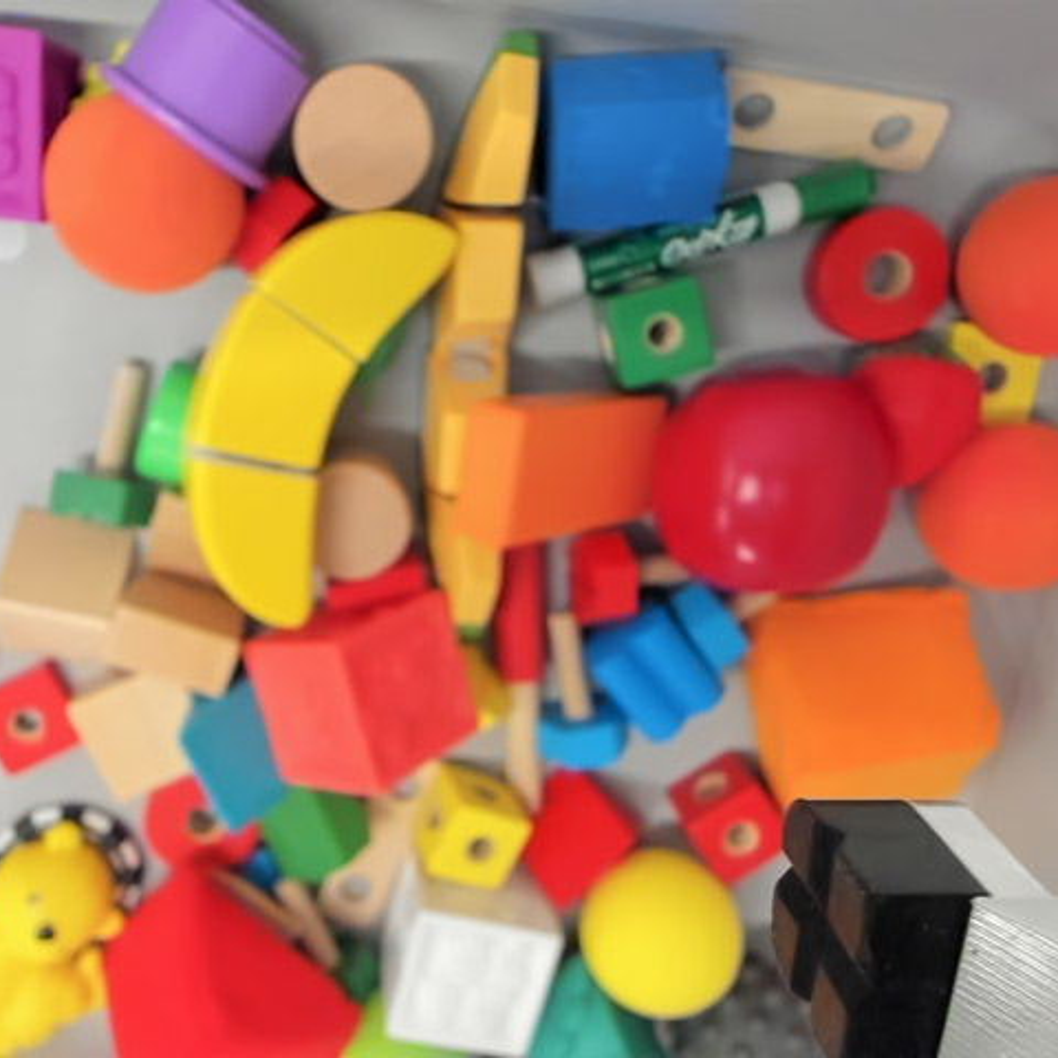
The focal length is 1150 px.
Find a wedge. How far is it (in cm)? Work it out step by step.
Location: (554, 466)
Opposite edges: (549, 396), (572, 533)
Span in pixels = sqrt((572 - 549)^2 + (533 - 396)^2) = 139 px
Physical span: about 4.8 cm
Distance from the camera = focal length * physical span / span in pixels = 1150 * 4.8 / 139 = 39.7 cm
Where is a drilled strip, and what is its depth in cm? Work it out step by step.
Location: (834, 120)
Opposite edges: (829, 159), (839, 87)
Span in pixels = sqrt((839 - 829)^2 + (159 - 87)^2) = 73 px
Physical span: about 2.6 cm
Distance from the camera = focal length * physical span / span in pixels = 1150 * 2.6 / 73 = 41.0 cm
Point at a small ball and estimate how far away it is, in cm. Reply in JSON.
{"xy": [662, 933], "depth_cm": 42.4}
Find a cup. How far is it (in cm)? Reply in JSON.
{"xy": [208, 76], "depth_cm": 32.9}
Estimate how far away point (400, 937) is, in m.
0.436
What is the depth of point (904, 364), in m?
0.391
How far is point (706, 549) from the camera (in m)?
0.379
